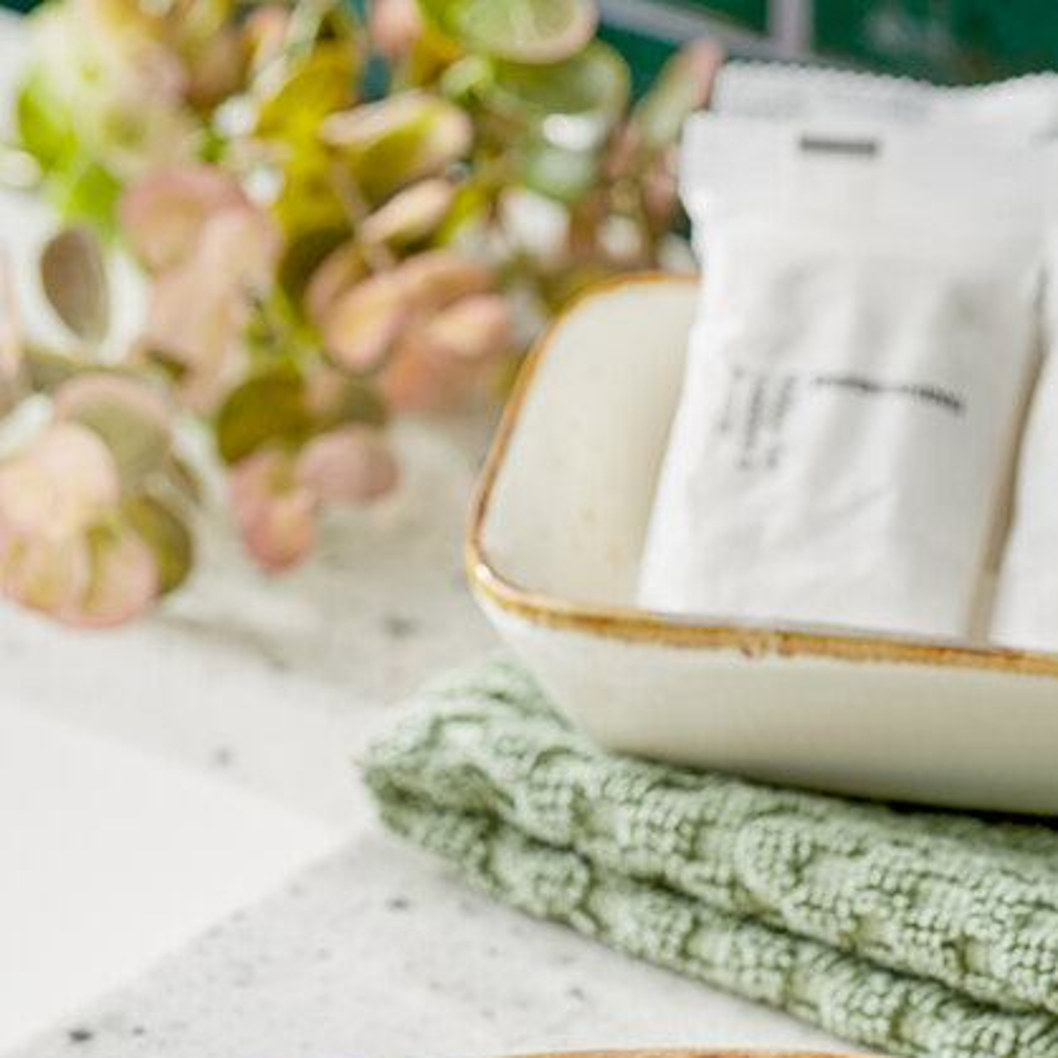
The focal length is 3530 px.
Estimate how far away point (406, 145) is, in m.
0.671
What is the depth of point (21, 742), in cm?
63.5
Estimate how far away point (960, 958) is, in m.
0.514
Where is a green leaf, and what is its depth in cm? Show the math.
Position in the image: (565, 87)
Opposite edges: (484, 94), (631, 82)
Span in pixels = √((631 − 484)² + (94 − 82)²) = 147 px
True span ≈ 2.8 cm
Depth = focal length × true span / span in pixels = 3530 × 2.8 / 147 = 67.2 cm
